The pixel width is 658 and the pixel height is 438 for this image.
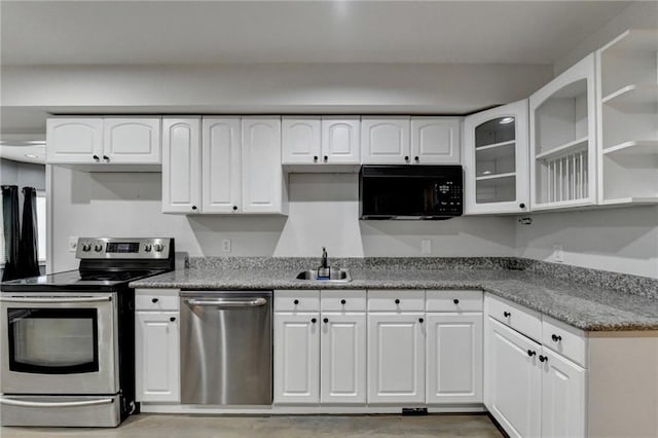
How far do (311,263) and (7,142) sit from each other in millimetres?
3032

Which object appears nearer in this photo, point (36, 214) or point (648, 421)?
point (648, 421)

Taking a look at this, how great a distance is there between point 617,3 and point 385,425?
110 inches

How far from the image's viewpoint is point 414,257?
2.86 meters

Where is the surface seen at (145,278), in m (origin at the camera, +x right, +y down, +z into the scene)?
(-1.31, 0.42, 2.37)

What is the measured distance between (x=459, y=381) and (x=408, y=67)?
220 centimetres

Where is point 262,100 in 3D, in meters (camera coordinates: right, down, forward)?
(-0.48, -0.86, 2.41)

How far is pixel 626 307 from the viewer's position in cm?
151

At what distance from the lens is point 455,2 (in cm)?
179

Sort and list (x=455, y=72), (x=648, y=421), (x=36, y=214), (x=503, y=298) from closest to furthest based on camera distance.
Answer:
(x=648, y=421)
(x=503, y=298)
(x=455, y=72)
(x=36, y=214)

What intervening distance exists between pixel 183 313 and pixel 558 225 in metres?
2.63

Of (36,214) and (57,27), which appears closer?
(57,27)

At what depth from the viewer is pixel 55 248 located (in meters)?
2.92

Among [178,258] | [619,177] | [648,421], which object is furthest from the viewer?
[178,258]

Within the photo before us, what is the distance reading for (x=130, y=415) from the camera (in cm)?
224

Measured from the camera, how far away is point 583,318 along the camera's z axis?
1.35 metres

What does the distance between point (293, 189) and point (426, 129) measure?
119cm

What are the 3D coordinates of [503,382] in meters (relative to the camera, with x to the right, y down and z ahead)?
(1.01, 0.95, 1.94)

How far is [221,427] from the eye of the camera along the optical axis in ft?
7.02

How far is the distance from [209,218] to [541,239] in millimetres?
2680

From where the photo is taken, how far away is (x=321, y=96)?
7.91ft

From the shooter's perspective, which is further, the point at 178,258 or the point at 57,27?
the point at 178,258

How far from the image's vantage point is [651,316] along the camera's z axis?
53.9 inches
